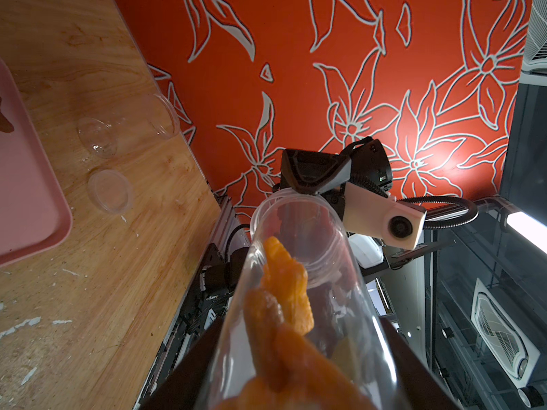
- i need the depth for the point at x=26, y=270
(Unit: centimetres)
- 27.0 centimetres from the camera.
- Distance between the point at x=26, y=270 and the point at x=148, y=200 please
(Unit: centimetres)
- Just about 20.0 centimetres.
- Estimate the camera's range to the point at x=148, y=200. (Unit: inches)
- Close to 17.9 inches.
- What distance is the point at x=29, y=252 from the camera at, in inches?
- I'd estimate 10.8 inches.
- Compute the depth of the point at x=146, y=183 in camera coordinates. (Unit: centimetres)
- Estimated at 46.2 centimetres.
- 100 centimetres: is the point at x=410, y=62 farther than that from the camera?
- no
